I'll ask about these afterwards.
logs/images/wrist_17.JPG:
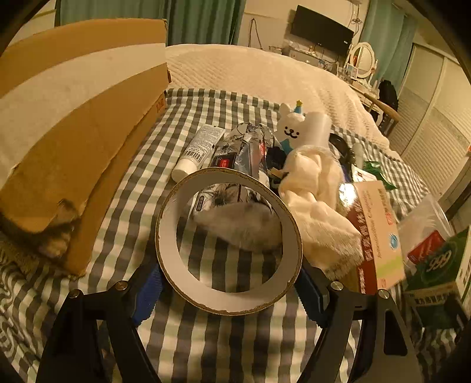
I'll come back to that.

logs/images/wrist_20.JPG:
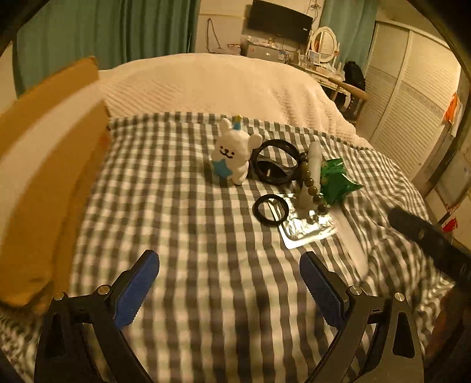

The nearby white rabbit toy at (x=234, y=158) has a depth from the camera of 0.20 metres.
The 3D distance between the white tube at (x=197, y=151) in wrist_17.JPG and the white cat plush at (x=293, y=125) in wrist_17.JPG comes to 0.11 metres.
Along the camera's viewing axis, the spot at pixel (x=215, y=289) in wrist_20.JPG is 0.14 metres out.
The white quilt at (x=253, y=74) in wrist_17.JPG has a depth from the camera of 0.33 metres.
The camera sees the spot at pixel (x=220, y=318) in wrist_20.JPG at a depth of 0.12 metres.
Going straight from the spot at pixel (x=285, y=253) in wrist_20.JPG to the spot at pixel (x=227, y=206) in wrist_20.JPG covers 0.08 metres.
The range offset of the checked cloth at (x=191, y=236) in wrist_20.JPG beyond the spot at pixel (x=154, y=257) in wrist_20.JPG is 0.07 metres.
